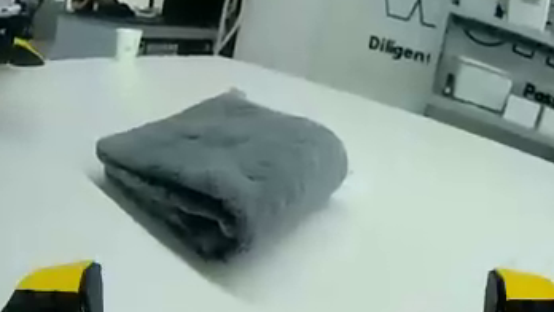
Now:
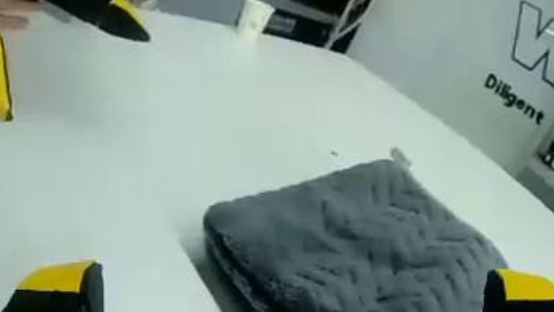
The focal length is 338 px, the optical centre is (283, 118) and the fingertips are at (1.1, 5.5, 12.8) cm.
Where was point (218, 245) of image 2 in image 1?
[107, 162]
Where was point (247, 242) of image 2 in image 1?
[125, 151]
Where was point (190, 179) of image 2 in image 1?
[91, 147]
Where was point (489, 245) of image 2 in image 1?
[311, 122]
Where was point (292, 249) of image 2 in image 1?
[155, 148]
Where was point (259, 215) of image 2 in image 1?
[133, 138]
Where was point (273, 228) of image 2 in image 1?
[144, 142]
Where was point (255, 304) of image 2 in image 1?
[135, 185]
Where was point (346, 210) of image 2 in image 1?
[198, 125]
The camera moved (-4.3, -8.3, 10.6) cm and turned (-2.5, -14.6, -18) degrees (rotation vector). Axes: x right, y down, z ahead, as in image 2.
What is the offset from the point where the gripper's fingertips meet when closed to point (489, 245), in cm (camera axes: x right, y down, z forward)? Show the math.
Same point in image 1: (311, 122)
Lens distortion: too large to triangulate
Depth by eye: about 19.8 cm
Right of the camera: about 14.9 cm
Down from the camera: about 9.2 cm
From the fingertips = (right, down, depth) - fingertips = (14.9, 9.2, 19.8) - (1.1, 5.5, 12.8) = (13.8, 3.7, 7.0) cm
Between the fingers? no
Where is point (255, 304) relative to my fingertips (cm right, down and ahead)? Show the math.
Same point in image 1: (135, 185)
Lens distortion: too large to triangulate
Depth by eye: about 15.4 cm
Right of the camera: about -1.4 cm
Down from the camera: about 9.6 cm
From the fingertips = (right, down, depth) - fingertips = (-1.4, 9.6, 15.4) - (1.1, 5.5, 12.8) = (-2.5, 4.1, 2.6) cm
Between the fingers? no
